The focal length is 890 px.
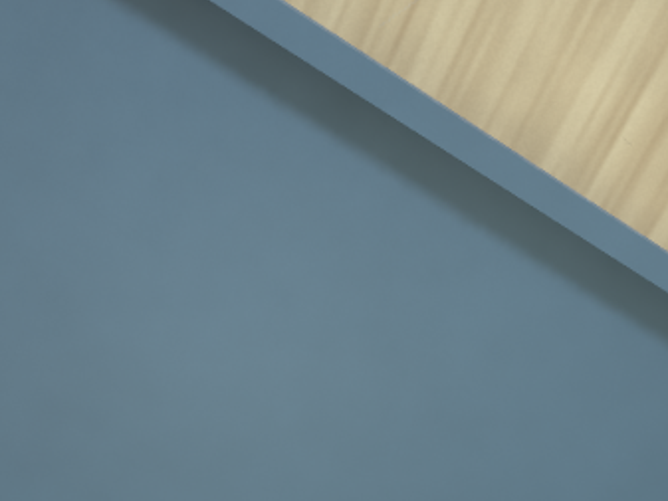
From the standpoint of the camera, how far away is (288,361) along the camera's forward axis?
22.8 cm

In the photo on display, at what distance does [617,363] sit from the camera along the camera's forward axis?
236 millimetres

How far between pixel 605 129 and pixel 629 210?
22mm

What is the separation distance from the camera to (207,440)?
0.769ft

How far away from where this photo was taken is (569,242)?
22.3cm

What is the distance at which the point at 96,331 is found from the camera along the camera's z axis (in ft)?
0.73

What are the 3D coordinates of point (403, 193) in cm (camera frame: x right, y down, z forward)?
(1.7, -1.4, 21.5)

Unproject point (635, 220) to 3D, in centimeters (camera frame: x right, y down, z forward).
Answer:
(7.5, -0.7, 22.6)

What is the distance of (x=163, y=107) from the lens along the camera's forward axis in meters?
0.20

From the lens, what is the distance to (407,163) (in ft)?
0.70

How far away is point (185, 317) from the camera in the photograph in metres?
0.22

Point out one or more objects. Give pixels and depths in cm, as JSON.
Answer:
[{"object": "tray", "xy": [147, 335], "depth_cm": 22.3}]
